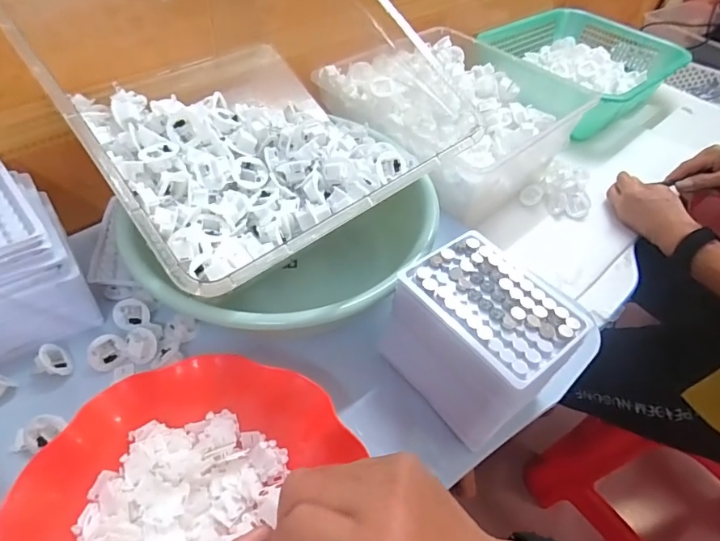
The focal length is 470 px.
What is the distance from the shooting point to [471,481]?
102.6 cm

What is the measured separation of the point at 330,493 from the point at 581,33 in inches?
44.48

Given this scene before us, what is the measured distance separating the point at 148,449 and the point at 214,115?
0.297 m

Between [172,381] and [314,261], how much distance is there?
0.709ft

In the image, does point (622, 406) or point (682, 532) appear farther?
point (682, 532)

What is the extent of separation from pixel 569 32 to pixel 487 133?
0.519 meters

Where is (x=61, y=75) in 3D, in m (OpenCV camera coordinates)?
(-0.293, -0.190, 0.464)

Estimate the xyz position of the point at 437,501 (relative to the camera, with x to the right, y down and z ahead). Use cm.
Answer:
(3.5, 10.3, 21.3)

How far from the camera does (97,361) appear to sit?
428 millimetres

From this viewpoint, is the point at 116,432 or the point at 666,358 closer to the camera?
the point at 116,432

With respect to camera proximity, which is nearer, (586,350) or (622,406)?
(586,350)

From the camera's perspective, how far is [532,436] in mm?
1168

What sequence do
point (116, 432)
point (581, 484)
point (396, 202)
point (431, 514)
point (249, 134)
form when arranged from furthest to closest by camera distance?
point (581, 484) → point (396, 202) → point (249, 134) → point (116, 432) → point (431, 514)

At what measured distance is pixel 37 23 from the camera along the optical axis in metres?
0.436

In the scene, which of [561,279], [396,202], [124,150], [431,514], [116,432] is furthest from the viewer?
[561,279]

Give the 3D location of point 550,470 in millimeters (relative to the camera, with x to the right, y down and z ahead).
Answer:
(405, 426, 1009)

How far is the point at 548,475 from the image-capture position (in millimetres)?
1013

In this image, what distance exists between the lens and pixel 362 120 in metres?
0.618

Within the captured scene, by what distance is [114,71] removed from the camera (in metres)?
0.498

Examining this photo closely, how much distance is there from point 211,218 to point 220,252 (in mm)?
45

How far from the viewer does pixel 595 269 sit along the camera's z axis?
2.075 ft

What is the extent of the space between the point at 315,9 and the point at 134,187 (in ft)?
1.601

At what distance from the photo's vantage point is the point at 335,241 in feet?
1.790
